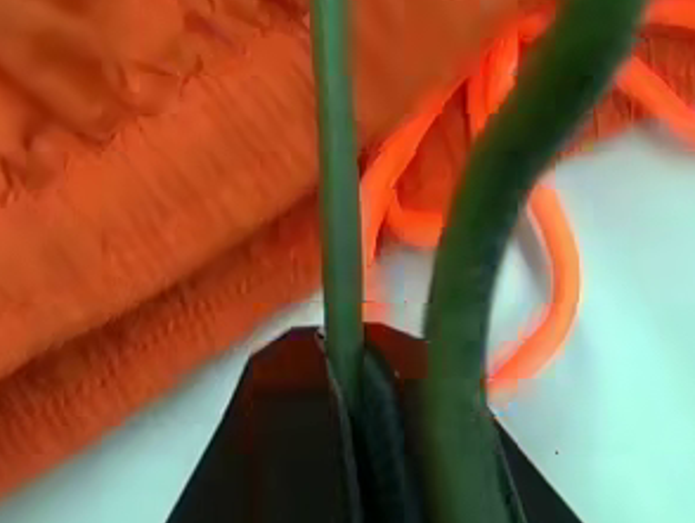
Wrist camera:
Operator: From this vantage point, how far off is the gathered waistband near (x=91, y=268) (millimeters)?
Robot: Roughly 121 millimeters.
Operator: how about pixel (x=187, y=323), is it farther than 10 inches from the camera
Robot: No.
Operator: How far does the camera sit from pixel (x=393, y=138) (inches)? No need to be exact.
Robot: Roughly 5 inches.
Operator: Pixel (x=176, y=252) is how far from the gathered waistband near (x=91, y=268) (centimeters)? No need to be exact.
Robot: Roughly 1 centimeter.
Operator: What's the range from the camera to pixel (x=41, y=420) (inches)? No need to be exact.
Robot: Roughly 5 inches.
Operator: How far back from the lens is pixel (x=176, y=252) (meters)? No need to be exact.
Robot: Roughly 0.12 meters.
